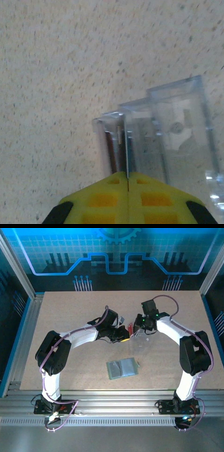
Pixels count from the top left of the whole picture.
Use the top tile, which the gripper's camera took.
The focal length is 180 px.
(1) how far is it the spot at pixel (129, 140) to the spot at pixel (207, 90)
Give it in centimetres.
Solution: 8.7 centimetres
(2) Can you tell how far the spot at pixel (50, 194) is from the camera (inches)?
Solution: 9.2 inches
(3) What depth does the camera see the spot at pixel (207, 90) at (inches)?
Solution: 6.0 inches
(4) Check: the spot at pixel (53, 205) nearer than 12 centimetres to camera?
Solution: no
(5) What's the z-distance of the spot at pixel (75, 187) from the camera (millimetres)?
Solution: 215 millimetres
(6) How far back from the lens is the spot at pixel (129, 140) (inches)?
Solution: 7.3 inches
